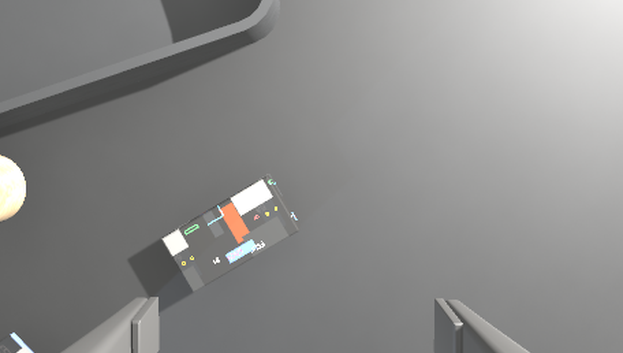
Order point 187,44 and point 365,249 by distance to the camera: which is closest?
Looks like point 187,44.

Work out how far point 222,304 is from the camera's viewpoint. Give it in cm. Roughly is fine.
I'd say 37 cm.

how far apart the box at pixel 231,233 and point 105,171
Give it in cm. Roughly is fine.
My estimate is 9 cm.

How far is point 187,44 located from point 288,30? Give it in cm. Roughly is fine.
That's roughly 7 cm.

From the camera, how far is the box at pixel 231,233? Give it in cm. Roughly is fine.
It's roughly 35 cm from the lens.

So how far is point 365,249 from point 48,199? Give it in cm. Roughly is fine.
Roughly 19 cm in a straight line.

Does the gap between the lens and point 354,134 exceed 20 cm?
yes

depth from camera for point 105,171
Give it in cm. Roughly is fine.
37 cm, roughly.

